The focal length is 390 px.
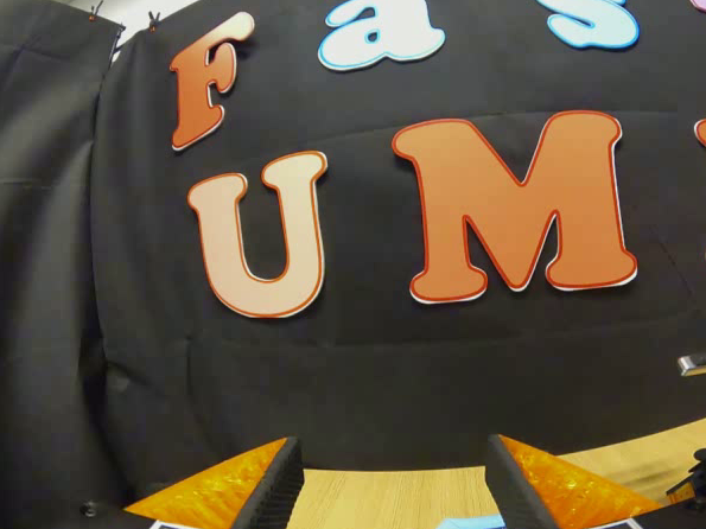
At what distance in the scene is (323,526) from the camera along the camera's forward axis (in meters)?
0.495

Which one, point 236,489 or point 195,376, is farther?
point 195,376

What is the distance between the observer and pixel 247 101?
2.381 feet

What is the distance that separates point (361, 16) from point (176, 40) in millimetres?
562

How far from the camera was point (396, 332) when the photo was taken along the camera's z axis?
642 millimetres

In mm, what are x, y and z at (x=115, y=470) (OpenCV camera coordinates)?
(-699, 644, 769)

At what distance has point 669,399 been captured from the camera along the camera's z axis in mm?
521

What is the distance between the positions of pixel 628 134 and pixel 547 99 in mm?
155

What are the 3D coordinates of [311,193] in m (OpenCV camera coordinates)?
(-0.075, -0.142, 0.662)

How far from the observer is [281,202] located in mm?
682

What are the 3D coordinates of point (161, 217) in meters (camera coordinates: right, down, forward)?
(-0.444, -0.125, 0.796)

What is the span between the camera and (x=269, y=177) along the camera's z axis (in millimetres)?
685

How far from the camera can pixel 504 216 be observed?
1.831ft

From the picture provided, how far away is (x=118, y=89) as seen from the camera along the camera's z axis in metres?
0.844

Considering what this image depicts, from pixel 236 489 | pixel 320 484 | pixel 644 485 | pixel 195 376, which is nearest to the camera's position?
pixel 236 489

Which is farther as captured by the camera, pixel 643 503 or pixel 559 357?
pixel 559 357

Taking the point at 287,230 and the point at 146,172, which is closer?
the point at 287,230

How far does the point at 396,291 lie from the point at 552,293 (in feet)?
0.863

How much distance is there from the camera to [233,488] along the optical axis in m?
0.105

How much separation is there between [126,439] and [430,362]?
0.910 meters

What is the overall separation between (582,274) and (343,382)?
475mm

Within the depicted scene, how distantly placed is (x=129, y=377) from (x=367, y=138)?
869 mm

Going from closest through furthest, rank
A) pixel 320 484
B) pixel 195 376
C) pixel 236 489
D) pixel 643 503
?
pixel 643 503
pixel 236 489
pixel 320 484
pixel 195 376
